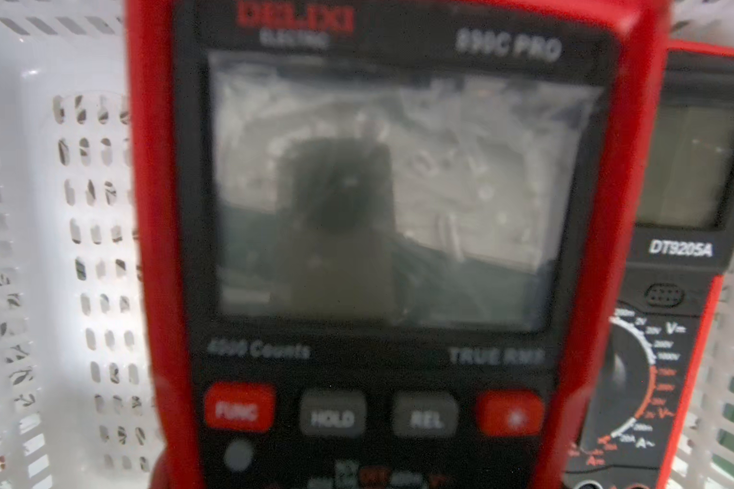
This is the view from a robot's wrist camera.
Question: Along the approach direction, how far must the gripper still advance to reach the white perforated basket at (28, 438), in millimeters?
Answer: 33 millimeters

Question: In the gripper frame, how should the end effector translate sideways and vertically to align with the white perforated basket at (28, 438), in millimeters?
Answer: Left: 144 millimeters, then down: 39 millimeters

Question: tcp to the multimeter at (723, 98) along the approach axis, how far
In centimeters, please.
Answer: 4.6 centimeters

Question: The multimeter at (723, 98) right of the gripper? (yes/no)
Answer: Yes

